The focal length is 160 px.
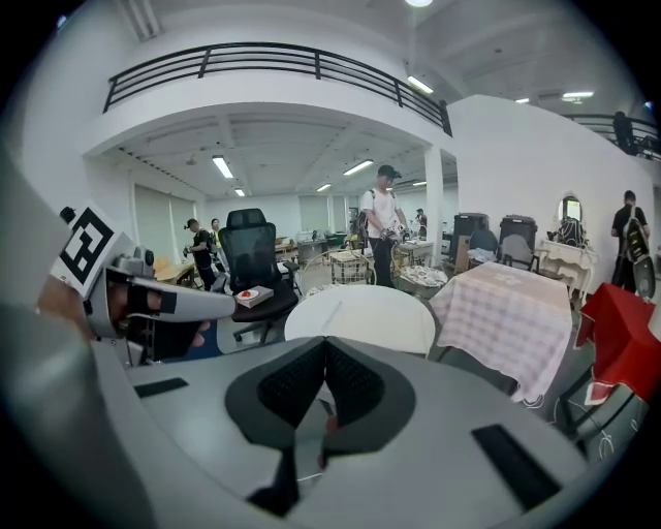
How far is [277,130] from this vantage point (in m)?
2.140

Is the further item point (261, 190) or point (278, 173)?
point (261, 190)

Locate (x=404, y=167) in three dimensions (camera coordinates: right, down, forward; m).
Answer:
(2.403, -3.014, 4.197)

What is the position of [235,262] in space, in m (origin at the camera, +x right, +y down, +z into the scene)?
(-0.817, -0.003, 1.268)

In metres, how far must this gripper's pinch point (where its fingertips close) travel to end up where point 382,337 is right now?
0.264

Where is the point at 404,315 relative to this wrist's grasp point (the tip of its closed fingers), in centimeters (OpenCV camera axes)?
(20.0, 8.0, 25.5)

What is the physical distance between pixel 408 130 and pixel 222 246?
10.025ft

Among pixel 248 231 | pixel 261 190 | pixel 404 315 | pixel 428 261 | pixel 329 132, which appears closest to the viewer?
pixel 404 315

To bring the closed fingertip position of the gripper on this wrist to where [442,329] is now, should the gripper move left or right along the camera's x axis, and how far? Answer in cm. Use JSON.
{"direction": "right", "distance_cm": 66.9}

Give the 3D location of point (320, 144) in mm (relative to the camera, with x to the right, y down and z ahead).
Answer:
(-157, -2507, 2816)

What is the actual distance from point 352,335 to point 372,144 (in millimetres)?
3914

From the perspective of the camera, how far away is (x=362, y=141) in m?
2.756

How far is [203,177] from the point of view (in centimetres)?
335.8

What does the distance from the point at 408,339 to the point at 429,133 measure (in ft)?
11.630

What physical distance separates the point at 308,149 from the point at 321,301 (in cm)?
360.5

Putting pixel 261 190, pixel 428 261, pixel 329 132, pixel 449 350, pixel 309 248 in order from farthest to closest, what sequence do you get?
pixel 261 190 > pixel 309 248 > pixel 428 261 > pixel 329 132 > pixel 449 350

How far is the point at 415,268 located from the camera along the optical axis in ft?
4.632

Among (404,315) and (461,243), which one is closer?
(404,315)

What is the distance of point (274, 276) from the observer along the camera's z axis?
4.710 ft

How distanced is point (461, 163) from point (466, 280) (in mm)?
3612

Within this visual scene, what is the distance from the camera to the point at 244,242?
1.303 metres

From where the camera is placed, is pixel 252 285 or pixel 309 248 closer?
pixel 252 285

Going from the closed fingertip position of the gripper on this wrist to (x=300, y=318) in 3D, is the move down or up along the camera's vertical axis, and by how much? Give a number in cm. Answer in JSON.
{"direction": "down", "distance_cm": 14.2}

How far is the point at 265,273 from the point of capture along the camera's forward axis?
139.8cm

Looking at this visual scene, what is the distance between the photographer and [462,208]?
2.661m

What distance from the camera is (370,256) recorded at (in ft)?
7.089

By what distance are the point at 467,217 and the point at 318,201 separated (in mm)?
4760
